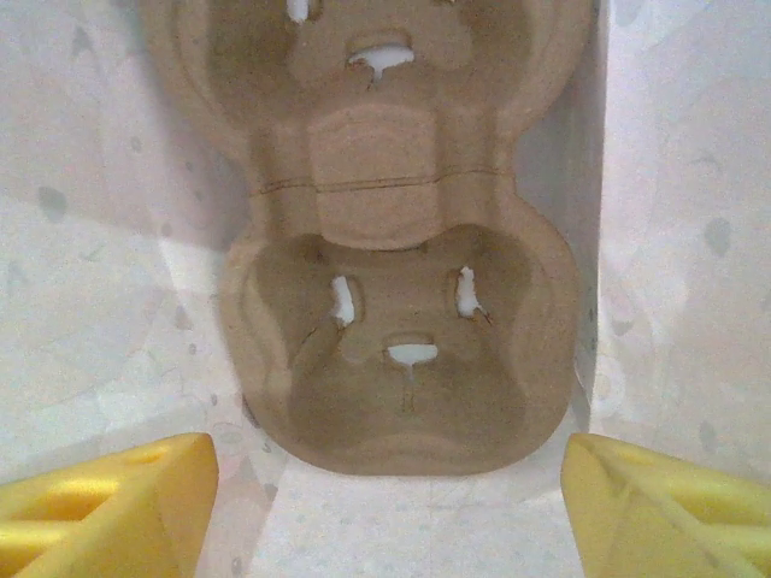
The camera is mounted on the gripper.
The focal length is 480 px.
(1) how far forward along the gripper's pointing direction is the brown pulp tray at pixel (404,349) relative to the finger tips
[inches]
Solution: Roughly 3.7 inches.
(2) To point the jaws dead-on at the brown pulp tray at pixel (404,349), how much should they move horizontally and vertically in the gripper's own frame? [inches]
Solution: Right by 0.2 inches / down by 1.5 inches.
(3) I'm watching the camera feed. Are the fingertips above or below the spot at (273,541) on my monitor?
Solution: Above.
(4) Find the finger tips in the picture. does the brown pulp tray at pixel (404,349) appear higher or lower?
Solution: Higher.
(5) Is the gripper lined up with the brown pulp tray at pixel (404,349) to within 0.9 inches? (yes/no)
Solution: no
